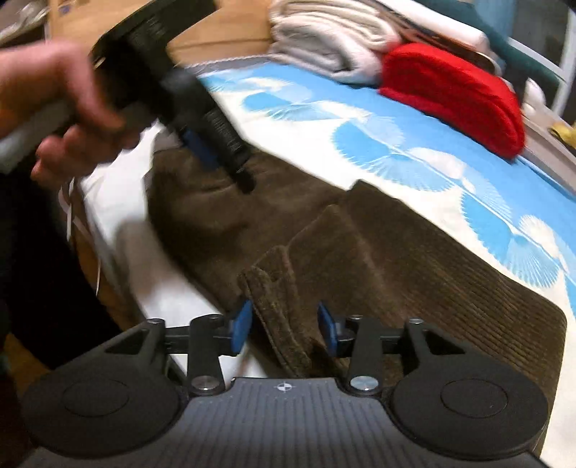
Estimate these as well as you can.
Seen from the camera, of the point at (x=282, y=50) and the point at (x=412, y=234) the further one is the point at (x=282, y=50).
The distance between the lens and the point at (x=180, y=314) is 9.8 inches.
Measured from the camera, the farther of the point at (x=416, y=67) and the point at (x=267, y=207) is the point at (x=416, y=67).
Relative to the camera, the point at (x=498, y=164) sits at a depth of 24.7 inches.
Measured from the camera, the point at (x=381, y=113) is 28.2 inches away.
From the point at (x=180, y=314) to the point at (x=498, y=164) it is 36.4 inches.
